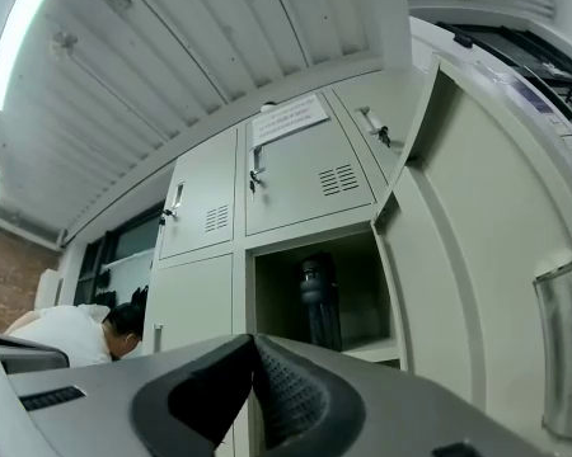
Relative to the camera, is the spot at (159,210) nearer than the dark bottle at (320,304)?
no
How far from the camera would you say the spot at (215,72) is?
50.6 inches
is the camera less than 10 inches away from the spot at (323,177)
no
